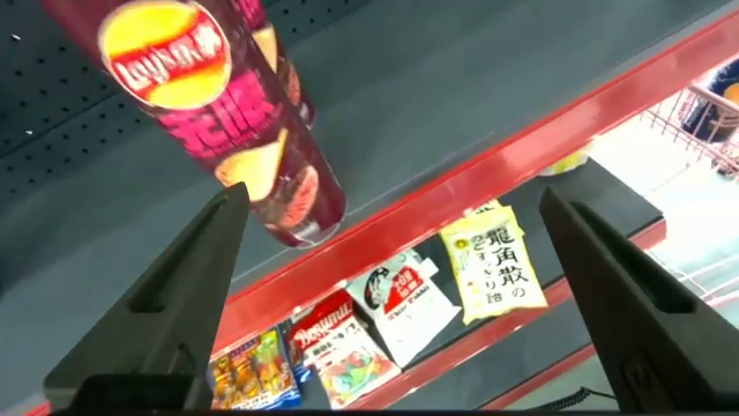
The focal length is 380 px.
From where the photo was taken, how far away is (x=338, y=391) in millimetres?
603

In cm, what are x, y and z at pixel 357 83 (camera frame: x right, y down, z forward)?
(-1.2, -13.2, 37.2)

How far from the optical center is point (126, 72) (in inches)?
6.24

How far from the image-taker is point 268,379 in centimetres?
62.5

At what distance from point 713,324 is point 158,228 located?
14.99 inches

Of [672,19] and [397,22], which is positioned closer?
[672,19]

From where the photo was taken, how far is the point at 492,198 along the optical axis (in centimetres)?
29.9

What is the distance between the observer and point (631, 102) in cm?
29.3

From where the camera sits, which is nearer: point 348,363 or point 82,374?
point 82,374

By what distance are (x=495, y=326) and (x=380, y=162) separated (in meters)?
0.42

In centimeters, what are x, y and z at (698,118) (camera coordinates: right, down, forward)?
(48.2, -14.5, 54.8)

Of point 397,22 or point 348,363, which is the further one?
point 348,363

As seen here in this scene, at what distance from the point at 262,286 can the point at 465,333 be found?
43.4cm

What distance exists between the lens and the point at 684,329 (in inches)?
2.87

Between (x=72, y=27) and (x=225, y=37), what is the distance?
2.20 inches

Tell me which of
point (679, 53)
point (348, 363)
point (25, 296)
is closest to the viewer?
point (679, 53)

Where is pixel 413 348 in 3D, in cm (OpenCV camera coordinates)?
(7.2, 21.3, 60.9)

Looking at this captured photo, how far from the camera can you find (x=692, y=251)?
41.15 inches

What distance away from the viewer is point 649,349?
0.08m

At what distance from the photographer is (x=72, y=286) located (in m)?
0.34

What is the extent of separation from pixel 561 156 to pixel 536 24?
13.1 centimetres

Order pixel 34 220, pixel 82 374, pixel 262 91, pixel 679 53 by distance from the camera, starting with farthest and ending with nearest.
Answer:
pixel 34 220 > pixel 679 53 > pixel 262 91 > pixel 82 374

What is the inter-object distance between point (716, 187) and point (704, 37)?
115.9 centimetres
